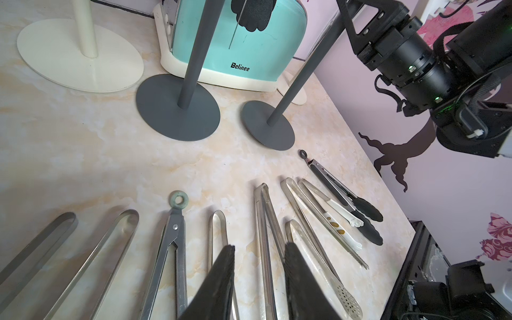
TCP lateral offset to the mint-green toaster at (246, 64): left 2.4 cm
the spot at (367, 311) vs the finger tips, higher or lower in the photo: lower
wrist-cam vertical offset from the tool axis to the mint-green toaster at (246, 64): up 7.5 cm
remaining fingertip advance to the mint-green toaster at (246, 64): 34.4 cm
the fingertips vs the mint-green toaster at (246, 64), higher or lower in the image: lower
